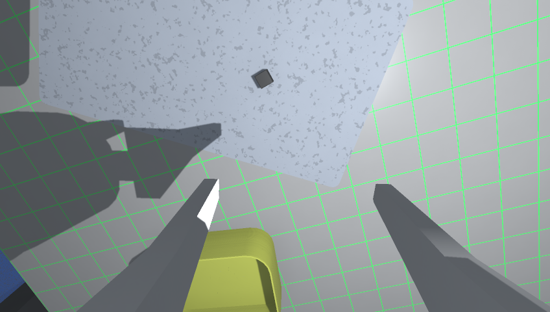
### Does the extended centerline of the gripper come within 1 centimeter of the block near (x=264, y=78)? True or false?
false

### How far ahead of the fingertips is the bin near (x=236, y=275), measured along the gripper's pointing direction?
approximately 27.8 centimeters

### Before approaching the bin near (x=236, y=275), how far must I move horizontally and vertically to be lined up?
8.2 centimeters left; 33.1 centimeters down

### Shift the hand to face the spot at pixel (x=517, y=13): how much over and up or down?
29.0 centimeters right; 9.3 centimeters up

### Figure out whether the spot at pixel (x=479, y=169) lies left or right of the hand.
right

### Lateral shift needed to align the end effector with the spot at pixel (x=303, y=158)?
3.3 centimeters right

